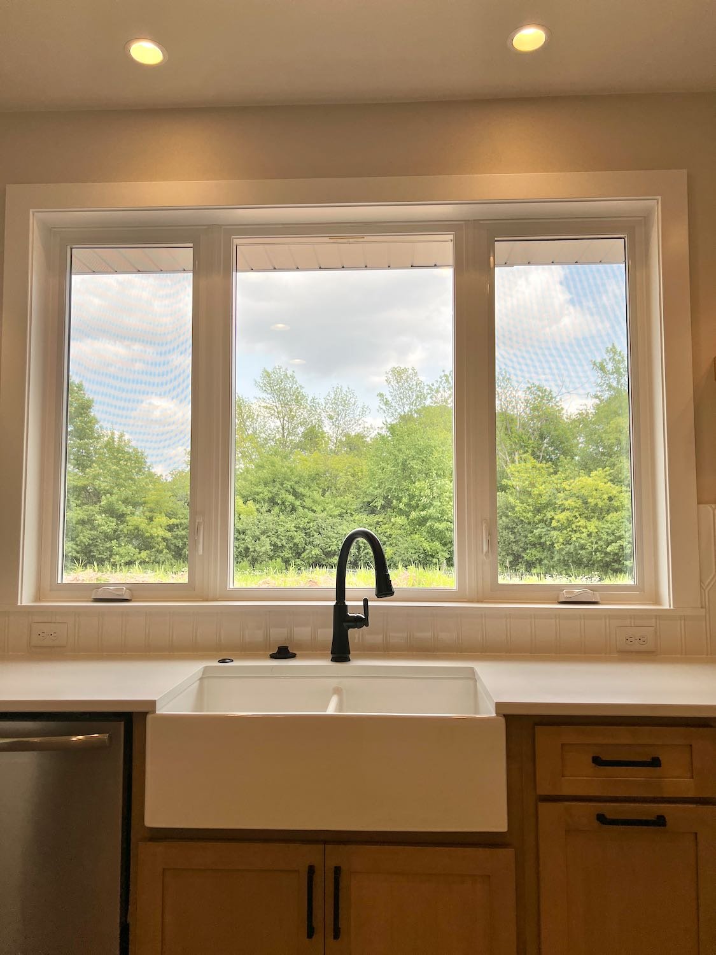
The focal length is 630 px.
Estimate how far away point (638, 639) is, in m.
1.975
